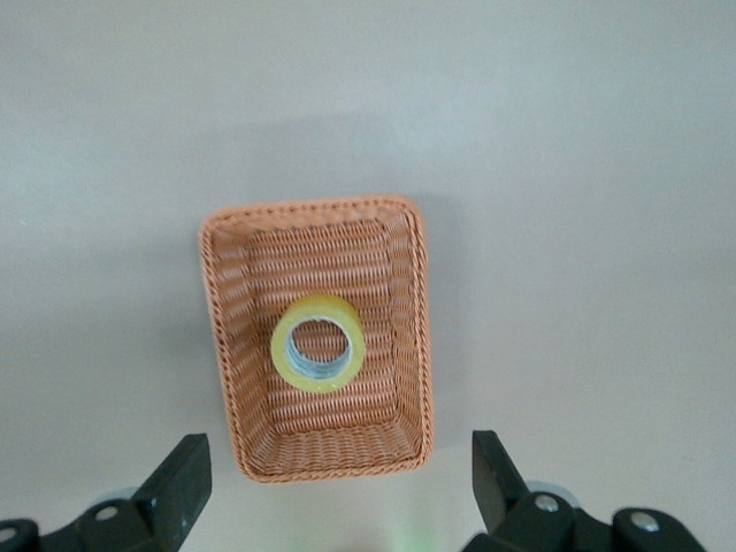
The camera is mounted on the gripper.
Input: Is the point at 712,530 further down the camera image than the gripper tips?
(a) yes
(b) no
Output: (a) yes
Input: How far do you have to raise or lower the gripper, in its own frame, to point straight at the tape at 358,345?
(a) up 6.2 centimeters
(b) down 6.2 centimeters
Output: (b) down 6.2 centimeters
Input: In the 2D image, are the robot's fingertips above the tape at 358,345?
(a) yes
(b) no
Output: (b) no
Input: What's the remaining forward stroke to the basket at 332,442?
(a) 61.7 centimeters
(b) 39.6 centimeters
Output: (b) 39.6 centimeters
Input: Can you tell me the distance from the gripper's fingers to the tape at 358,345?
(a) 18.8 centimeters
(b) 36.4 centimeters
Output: (b) 36.4 centimeters
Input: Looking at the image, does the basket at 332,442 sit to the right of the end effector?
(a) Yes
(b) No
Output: (b) No
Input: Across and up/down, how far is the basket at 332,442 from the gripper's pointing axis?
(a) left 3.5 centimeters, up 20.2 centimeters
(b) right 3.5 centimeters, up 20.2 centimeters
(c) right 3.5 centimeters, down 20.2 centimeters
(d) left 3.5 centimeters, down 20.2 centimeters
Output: (d) left 3.5 centimeters, down 20.2 centimeters
